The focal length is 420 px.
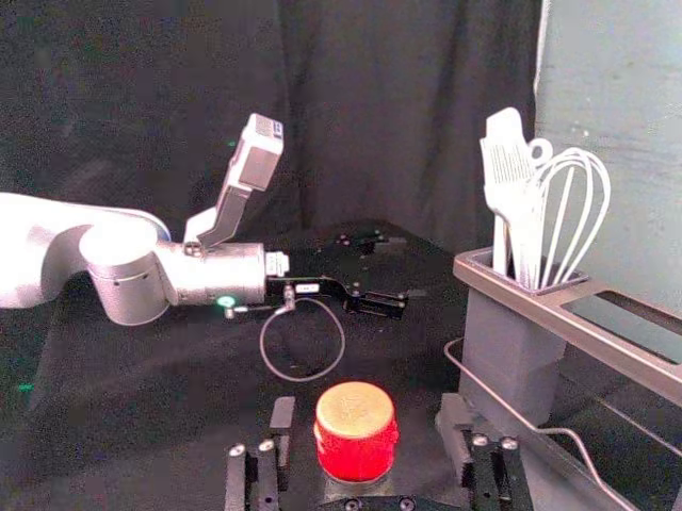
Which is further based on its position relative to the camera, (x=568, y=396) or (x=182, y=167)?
(x=182, y=167)

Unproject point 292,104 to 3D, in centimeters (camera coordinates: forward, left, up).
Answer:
(75.9, 8.7, 27.5)

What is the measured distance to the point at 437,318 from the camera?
53.2 centimetres

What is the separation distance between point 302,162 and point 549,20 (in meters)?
0.539

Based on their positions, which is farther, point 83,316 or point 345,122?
point 345,122

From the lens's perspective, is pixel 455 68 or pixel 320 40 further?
pixel 455 68

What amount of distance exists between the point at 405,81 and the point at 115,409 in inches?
28.03

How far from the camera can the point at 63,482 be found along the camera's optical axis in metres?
0.327

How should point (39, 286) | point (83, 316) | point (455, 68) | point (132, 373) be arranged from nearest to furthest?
point (39, 286) → point (132, 373) → point (83, 316) → point (455, 68)

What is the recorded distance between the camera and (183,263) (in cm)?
35.7

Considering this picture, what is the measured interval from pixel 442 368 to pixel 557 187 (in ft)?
1.918

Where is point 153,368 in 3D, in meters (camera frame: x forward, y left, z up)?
(0.452, 0.202, -0.122)

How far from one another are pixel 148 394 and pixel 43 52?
561mm

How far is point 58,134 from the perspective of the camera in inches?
26.75

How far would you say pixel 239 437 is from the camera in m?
0.365

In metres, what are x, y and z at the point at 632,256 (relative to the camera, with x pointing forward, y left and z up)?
(0.747, -0.524, 0.001)

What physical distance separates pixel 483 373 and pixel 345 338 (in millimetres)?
214

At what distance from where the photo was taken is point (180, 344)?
0.491 meters

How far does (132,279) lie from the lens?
344 mm

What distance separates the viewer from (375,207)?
89.3 cm

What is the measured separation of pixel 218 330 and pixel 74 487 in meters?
0.218

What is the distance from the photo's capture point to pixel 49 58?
636 mm

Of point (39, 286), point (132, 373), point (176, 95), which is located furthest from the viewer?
point (176, 95)
